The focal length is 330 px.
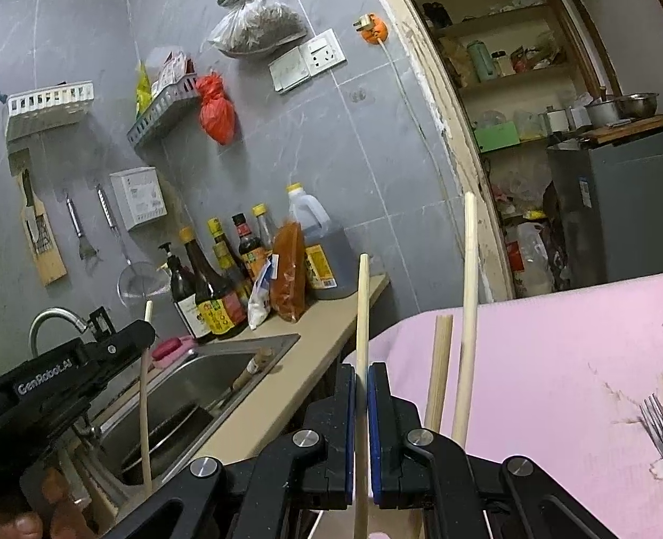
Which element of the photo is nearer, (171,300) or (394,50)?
(394,50)

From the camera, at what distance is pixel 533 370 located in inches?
10.24

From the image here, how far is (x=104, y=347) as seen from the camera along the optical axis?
0.491 feet

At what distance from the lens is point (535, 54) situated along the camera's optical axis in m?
1.261

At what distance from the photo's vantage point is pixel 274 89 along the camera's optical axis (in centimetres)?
65.7

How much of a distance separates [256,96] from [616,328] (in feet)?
2.630

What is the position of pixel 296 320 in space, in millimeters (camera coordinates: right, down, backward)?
(-71, 101, -645)

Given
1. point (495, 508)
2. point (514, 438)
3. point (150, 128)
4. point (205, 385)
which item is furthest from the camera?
point (150, 128)

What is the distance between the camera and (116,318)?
67.7 centimetres

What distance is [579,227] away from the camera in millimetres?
974

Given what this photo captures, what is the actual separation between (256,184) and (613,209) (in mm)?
1012

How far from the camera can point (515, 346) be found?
291 millimetres

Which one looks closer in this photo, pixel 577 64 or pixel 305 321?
pixel 305 321

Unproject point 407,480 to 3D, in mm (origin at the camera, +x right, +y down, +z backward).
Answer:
(18, 50, -65)

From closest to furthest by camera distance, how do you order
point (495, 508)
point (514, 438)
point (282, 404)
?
1. point (495, 508)
2. point (514, 438)
3. point (282, 404)

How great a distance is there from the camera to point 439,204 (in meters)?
0.613

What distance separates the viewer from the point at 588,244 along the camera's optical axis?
2.997 feet

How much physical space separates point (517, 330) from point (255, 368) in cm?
36.7

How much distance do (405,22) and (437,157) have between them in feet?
0.967

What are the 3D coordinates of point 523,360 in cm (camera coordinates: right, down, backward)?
(18.8, 8.8, -27.5)

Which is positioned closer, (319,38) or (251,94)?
(319,38)

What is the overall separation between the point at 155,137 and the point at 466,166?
838 millimetres
